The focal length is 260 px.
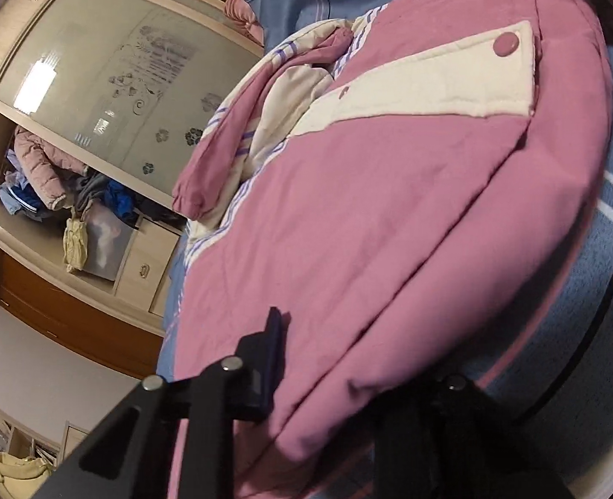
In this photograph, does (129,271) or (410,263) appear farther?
(129,271)

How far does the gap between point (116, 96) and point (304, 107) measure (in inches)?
39.54

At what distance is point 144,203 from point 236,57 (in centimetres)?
75.2

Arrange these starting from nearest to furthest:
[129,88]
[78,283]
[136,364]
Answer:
[129,88]
[78,283]
[136,364]

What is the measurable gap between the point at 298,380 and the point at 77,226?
4.230 ft

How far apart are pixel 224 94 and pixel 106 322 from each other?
64.20 inches

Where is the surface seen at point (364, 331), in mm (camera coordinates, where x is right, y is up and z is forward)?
(16, -22, 68)

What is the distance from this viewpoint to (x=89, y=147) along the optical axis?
2.442 feet

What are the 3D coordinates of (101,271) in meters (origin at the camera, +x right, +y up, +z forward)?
(-0.994, -0.107, 0.985)

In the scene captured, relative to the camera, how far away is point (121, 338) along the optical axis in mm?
1468

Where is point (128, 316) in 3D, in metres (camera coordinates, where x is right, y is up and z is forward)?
(-0.839, -0.316, 1.006)

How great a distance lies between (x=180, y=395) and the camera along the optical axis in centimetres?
6.8

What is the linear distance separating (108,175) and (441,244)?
3.852 ft

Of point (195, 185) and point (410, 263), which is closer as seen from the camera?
point (410, 263)

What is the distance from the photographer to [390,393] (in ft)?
0.21

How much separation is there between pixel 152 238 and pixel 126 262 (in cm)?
18.3

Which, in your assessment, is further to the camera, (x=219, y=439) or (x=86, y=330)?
(x=86, y=330)

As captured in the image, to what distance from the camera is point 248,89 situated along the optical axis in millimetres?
296

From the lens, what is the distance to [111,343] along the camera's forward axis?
144.4 cm

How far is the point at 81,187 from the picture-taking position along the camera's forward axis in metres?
0.86

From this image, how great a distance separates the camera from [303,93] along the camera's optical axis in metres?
0.29

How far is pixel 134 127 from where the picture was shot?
817 mm

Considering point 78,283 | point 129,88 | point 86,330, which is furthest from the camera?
point 86,330
